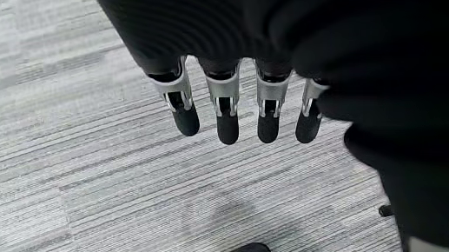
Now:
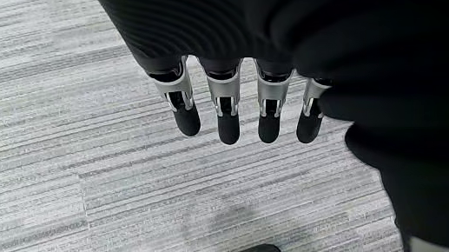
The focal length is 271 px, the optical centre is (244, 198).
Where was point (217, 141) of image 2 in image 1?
[200, 143]
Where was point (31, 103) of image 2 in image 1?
[4, 118]
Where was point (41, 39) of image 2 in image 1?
[9, 51]
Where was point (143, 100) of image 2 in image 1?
[119, 107]
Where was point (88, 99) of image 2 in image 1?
[62, 109]
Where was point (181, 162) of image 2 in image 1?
[163, 168]
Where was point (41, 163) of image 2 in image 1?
[19, 179]
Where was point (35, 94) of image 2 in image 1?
[7, 108]
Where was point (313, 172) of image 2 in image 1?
[296, 168]
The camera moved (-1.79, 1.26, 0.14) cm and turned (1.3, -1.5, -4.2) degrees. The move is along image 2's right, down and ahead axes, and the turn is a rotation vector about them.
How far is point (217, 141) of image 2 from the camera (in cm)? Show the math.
In image 1: (200, 143)
Lens distortion: small
Corrected for the turn = (200, 143) rotated by (-1.3, 1.5, 4.2) degrees = (211, 147)
Parallax in x = 211 - 217 = -6 px, too small to triangulate
Depth ≈ 60.4 cm
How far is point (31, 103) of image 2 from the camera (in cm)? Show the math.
In image 1: (4, 118)
Lens distortion: small
Corrected for the turn = (4, 118) rotated by (-1.3, 1.5, 4.2) degrees = (24, 110)
Parallax in x = 24 - 31 = -7 px, too small to triangulate
Depth ≈ 59.0 cm
